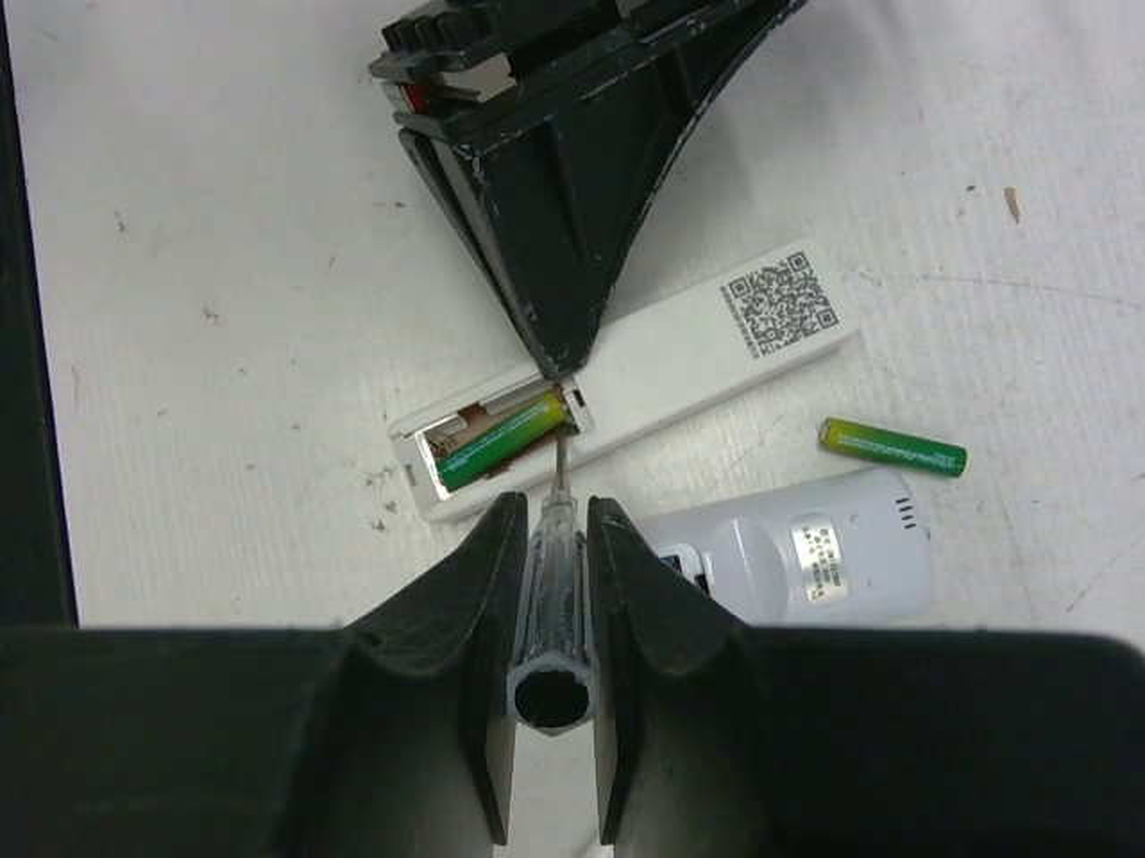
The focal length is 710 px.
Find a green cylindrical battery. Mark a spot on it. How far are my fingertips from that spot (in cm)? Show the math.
Where the fingertips would meet: at (555, 515), depth ≈ 14.9 cm
Green cylindrical battery: at (841, 437), depth ≈ 21.9 cm
Forward = object depth − fingertip depth = 21.9 − 14.9 = 7.0 cm
Right of the fingertips ≈ 8.8 cm
Down from the fingertips ≈ -1.5 cm
Straight-line distance = √(forward² + right² + down²) = √(7.0² + 8.8² + (-1.5)²) = 11.3 cm
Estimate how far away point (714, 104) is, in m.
0.245
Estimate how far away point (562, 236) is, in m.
0.188
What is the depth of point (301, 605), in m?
0.239
